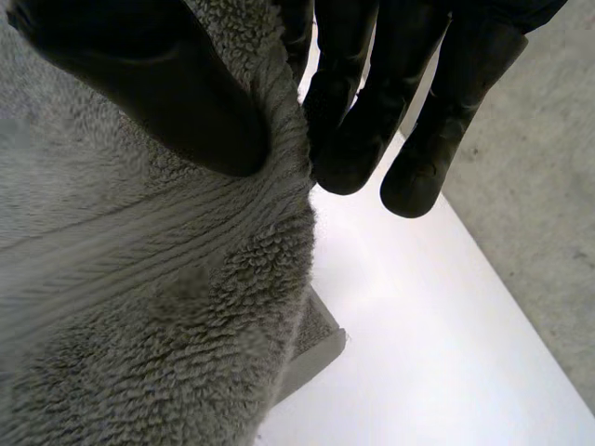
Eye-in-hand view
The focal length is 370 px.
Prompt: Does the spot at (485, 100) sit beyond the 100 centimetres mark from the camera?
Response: No

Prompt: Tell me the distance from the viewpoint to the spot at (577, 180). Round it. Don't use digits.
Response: Forty-eight centimetres

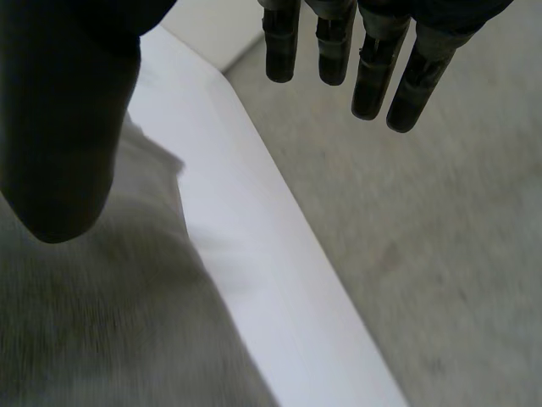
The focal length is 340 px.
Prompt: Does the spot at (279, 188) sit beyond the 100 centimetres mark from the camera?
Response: No

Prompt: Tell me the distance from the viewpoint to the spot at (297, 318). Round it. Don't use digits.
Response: Forty-two centimetres

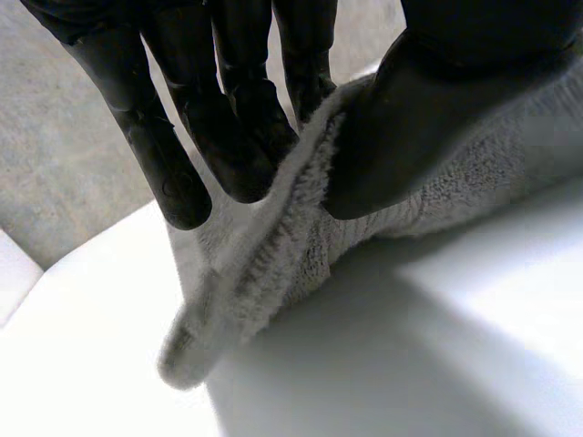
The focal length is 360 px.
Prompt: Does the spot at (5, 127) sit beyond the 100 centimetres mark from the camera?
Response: No

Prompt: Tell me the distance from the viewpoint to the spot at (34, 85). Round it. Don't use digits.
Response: Fifty-six centimetres

